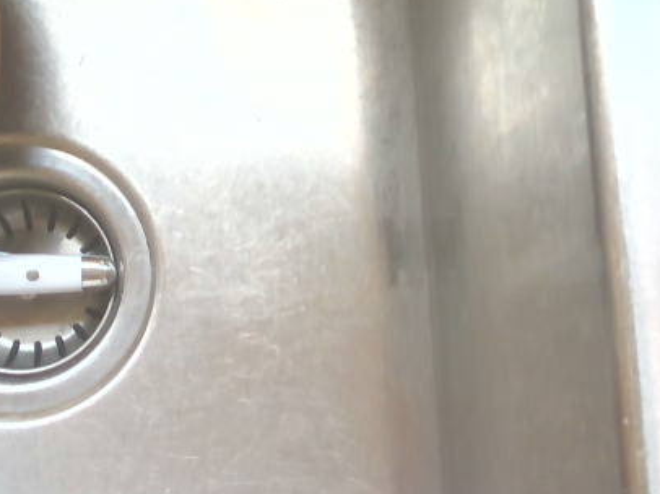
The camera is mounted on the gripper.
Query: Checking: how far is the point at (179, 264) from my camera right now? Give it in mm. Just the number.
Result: 359
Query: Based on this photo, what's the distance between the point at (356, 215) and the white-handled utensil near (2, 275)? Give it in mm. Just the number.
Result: 128
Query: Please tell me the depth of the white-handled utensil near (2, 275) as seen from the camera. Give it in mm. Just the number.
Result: 340
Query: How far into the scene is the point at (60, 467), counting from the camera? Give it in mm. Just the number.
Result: 349
